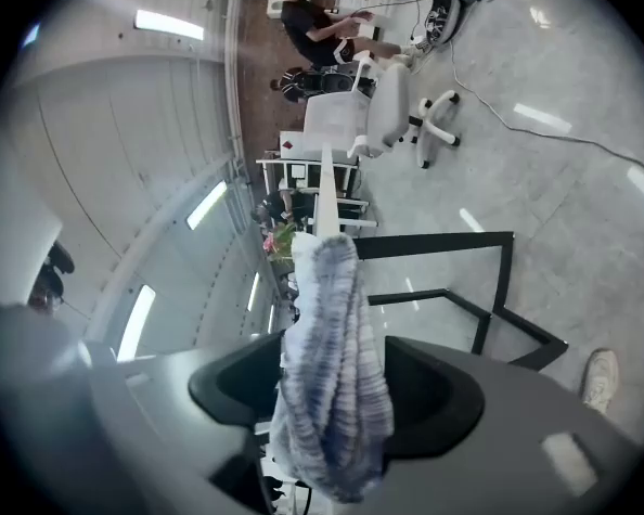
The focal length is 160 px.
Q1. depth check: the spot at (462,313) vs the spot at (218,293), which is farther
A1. spot at (218,293)

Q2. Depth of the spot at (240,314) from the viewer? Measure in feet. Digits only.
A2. 14

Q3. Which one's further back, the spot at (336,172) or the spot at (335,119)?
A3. spot at (336,172)

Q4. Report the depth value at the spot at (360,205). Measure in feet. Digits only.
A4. 8

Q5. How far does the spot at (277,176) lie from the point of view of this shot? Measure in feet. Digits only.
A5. 11

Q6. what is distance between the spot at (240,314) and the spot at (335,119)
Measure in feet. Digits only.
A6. 16

